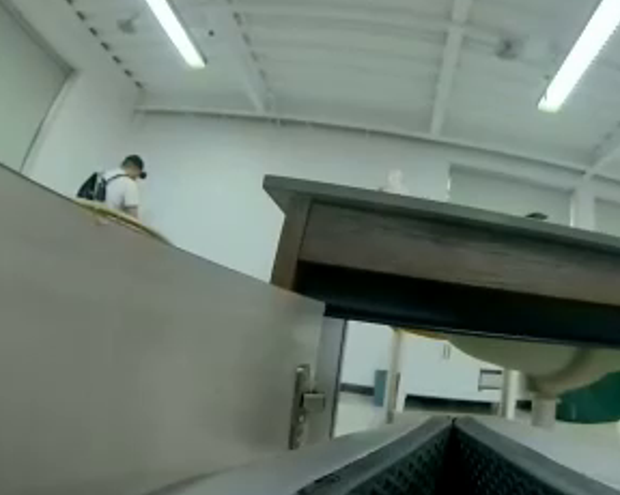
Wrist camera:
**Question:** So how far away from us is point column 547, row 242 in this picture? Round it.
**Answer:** 22 cm

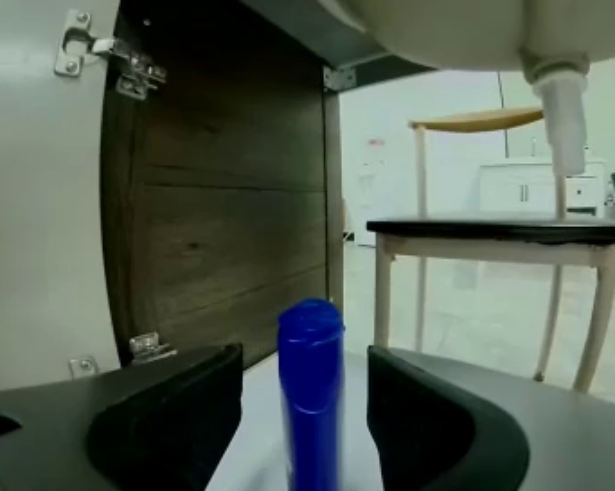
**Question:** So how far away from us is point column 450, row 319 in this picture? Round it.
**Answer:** 101 cm

